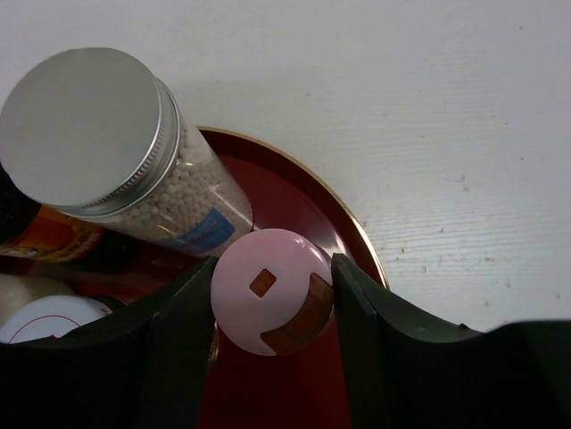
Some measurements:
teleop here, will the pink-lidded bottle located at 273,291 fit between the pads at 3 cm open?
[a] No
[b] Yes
[a]

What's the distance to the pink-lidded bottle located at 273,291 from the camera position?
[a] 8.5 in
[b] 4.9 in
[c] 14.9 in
[b]

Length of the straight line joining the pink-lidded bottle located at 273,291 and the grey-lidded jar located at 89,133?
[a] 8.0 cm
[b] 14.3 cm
[a]

